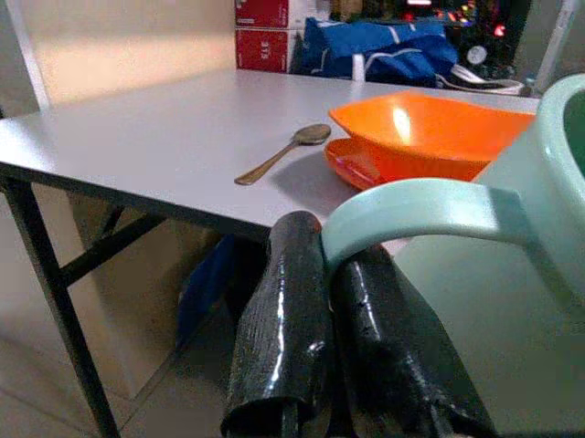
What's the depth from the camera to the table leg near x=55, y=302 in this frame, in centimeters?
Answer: 57.0 centimeters or so.
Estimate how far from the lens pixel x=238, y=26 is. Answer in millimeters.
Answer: 958 millimeters from the camera.
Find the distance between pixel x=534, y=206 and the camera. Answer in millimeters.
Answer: About 64 millimeters.
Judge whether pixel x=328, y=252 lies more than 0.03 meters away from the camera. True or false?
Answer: true
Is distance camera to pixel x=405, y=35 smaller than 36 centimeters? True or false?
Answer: false
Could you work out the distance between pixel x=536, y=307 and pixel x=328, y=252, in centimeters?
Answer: It's about 4.0 centimeters.
